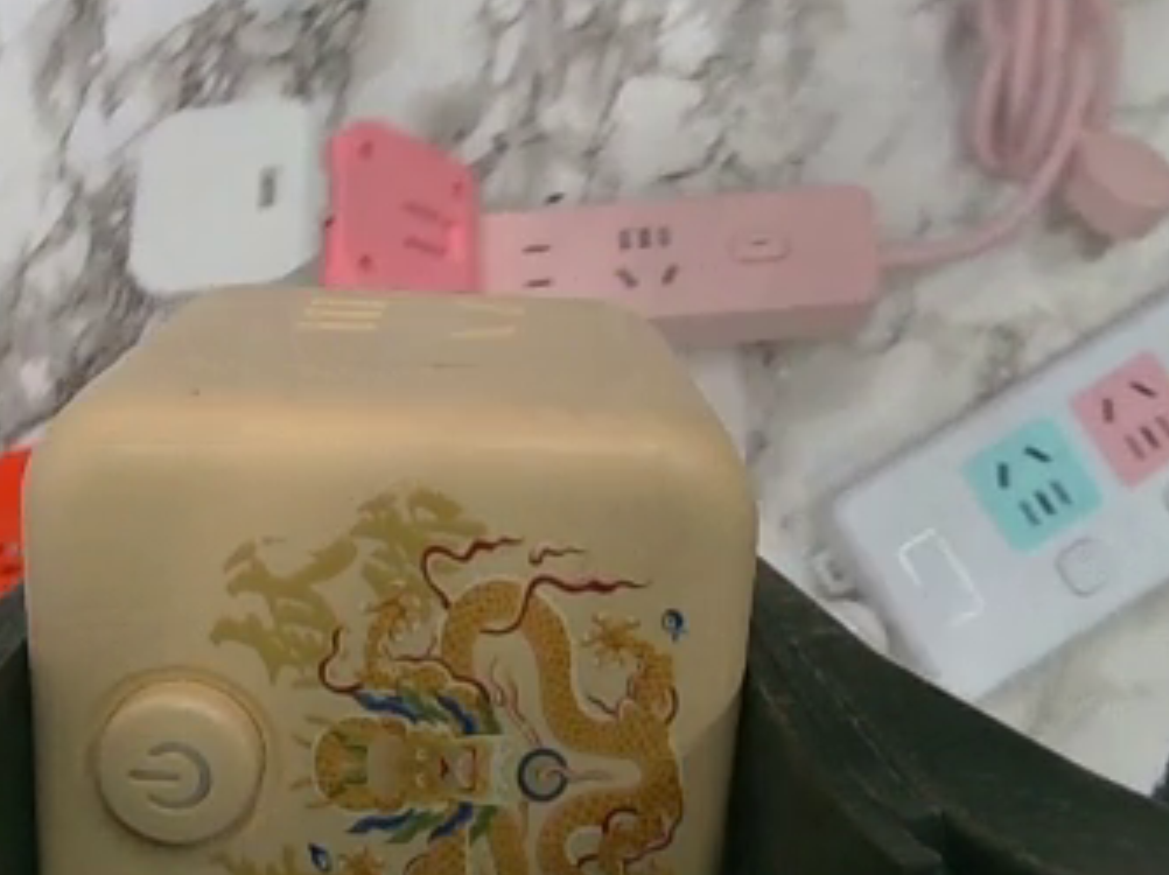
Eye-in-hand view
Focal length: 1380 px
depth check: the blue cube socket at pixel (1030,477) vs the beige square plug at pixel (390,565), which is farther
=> The blue cube socket is the farther one.
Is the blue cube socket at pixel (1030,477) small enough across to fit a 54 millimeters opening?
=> Yes
